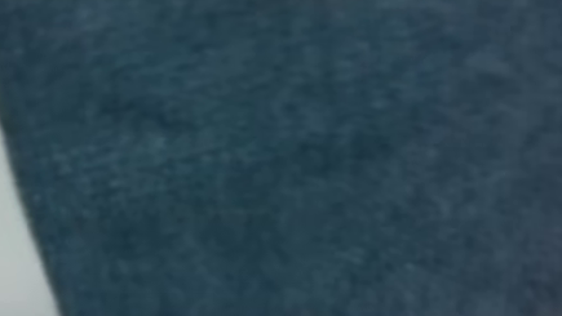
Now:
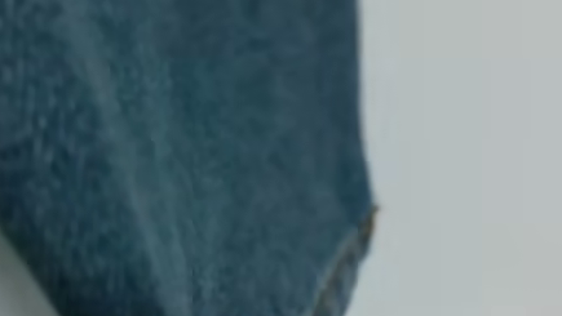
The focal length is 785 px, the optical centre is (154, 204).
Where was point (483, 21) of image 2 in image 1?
out of view
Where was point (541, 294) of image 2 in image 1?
out of view
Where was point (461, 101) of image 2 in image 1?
out of view
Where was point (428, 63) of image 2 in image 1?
out of view
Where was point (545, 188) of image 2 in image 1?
out of view
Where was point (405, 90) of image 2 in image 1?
out of view
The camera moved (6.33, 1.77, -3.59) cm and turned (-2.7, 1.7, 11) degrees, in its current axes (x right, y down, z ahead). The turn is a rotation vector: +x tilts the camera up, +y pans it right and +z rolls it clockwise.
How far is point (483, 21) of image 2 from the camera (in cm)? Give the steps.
Match in image 1: out of view, so can't triangulate
Depth by eye ≈ 22.7 cm
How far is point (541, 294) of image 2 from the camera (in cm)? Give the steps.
Match in image 1: out of view, so can't triangulate
Depth by eye ≈ 27.3 cm
